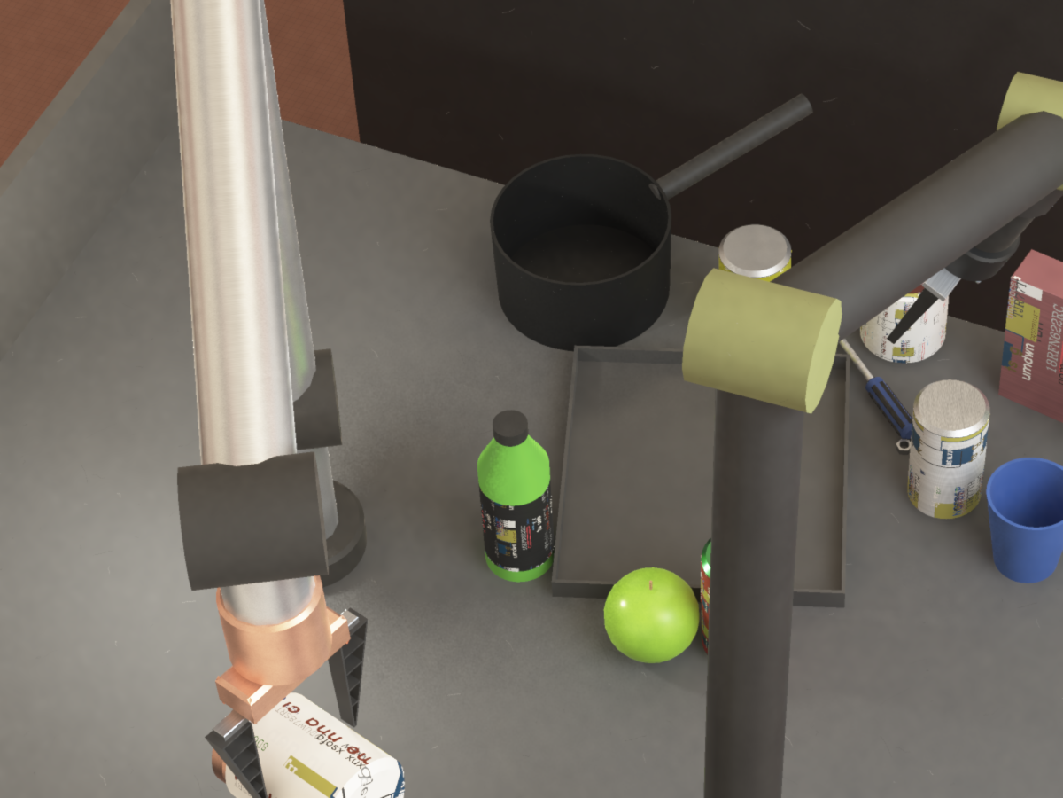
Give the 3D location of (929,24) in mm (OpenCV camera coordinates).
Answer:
(403, -379, 3136)

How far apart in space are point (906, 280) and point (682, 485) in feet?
2.731

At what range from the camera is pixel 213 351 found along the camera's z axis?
2083 millimetres

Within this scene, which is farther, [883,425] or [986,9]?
[986,9]

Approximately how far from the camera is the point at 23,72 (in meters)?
4.339

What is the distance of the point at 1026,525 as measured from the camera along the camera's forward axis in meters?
2.739

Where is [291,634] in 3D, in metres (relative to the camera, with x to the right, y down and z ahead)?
(-0.162, 0.159, 2.089)

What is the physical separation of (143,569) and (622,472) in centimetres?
44.0

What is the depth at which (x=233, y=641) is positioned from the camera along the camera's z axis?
2105 millimetres

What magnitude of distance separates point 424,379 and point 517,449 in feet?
0.954

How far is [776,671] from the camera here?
2120mm

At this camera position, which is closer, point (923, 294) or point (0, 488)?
point (923, 294)

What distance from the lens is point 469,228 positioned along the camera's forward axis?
3024 mm

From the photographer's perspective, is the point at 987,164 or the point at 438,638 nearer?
the point at 987,164

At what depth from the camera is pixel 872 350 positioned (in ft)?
9.466

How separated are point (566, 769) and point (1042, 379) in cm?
57.8

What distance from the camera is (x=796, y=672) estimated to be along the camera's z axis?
2.662 metres
